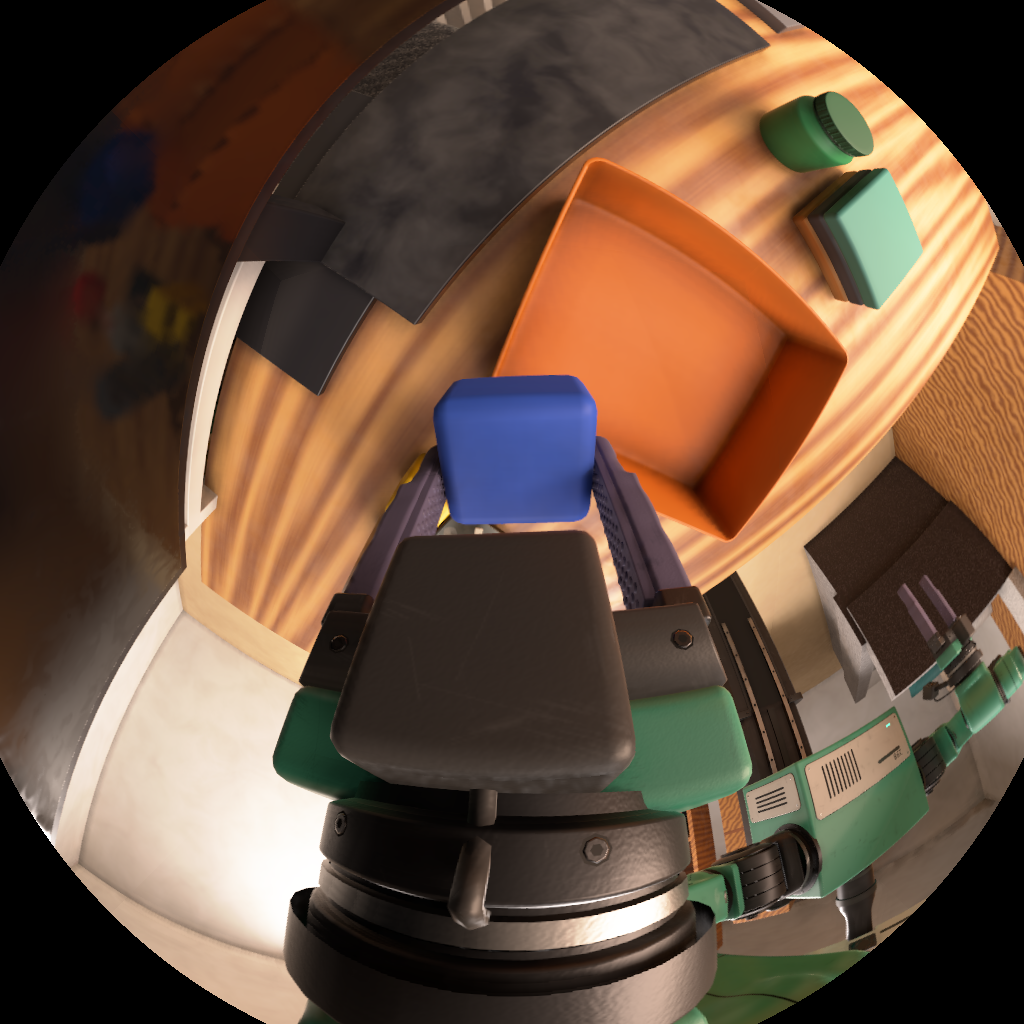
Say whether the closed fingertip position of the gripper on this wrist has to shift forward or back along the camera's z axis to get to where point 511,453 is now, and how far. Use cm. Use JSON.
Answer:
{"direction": "back", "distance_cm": 3.6}

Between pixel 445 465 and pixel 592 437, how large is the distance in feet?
0.20

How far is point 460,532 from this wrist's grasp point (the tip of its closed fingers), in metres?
0.21

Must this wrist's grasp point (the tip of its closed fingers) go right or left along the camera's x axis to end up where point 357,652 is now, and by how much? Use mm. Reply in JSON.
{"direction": "left", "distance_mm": 21}

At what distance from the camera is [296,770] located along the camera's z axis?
3.7 centimetres

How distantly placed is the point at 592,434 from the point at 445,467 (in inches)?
2.36

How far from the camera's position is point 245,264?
152 millimetres

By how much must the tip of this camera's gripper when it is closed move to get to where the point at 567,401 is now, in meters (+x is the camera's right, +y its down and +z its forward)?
(0.017, -0.012, -0.046)

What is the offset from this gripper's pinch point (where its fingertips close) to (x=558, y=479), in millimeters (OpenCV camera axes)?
(16, 15, -30)

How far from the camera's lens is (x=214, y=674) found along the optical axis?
194.0cm

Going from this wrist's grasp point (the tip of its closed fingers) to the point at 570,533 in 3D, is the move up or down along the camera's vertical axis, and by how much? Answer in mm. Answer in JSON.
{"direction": "down", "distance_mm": 31}

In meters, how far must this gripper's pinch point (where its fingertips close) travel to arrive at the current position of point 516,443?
0.04

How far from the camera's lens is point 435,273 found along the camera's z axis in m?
0.21

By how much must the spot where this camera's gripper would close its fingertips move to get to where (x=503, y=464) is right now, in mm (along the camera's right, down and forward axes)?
(-7, 9, -33)

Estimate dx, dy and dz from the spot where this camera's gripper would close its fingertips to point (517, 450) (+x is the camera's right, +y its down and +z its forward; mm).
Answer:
(-1, 5, -37)

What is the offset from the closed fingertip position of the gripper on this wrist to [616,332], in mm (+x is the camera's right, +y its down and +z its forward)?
(83, -119, 80)

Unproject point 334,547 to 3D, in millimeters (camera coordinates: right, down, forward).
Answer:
(-229, 46, 399)

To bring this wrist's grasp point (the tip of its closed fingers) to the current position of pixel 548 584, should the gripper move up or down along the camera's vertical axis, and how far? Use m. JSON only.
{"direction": "down", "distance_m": 0.037}

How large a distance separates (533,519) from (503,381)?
61 millimetres

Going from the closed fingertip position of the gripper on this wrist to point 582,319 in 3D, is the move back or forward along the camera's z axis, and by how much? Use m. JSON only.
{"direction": "forward", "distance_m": 0.075}
